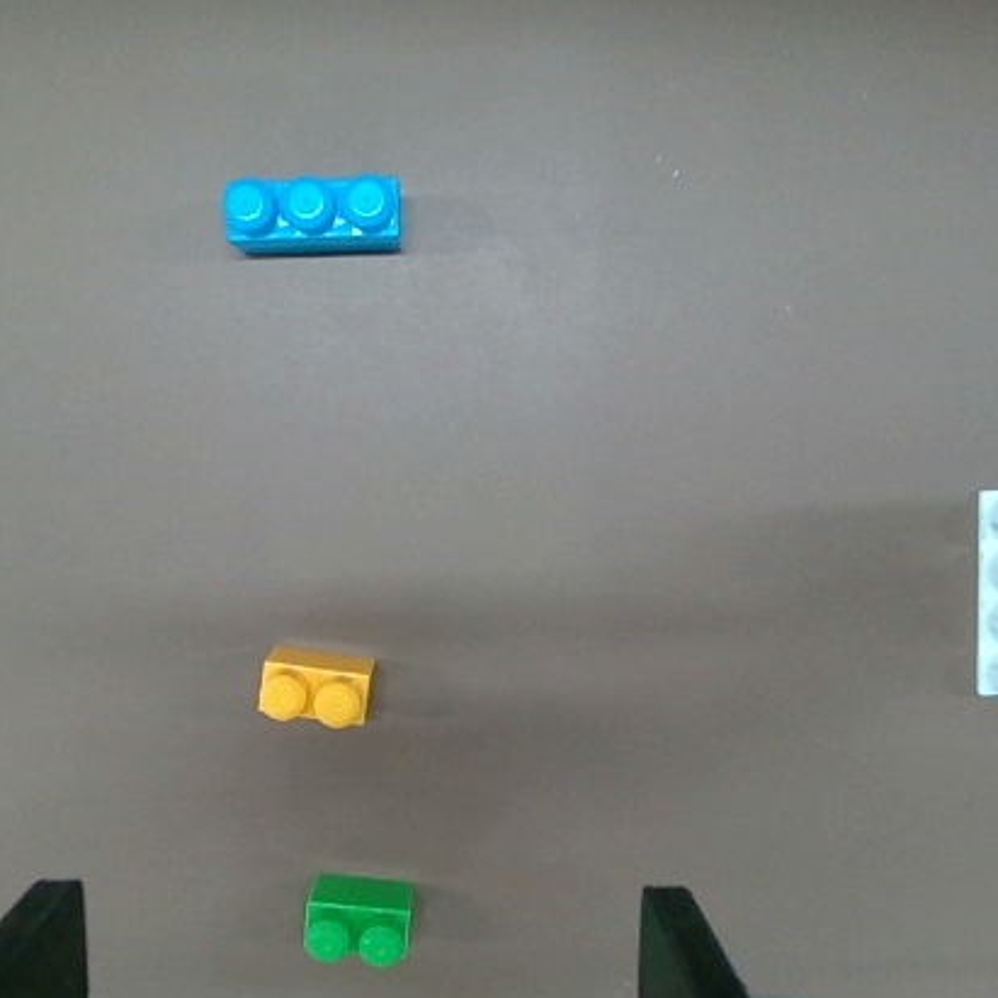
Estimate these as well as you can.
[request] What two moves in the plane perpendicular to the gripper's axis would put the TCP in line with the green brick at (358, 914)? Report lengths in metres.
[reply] left 0.032 m / down 0.193 m
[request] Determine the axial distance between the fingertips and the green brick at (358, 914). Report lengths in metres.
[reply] 0.388 m
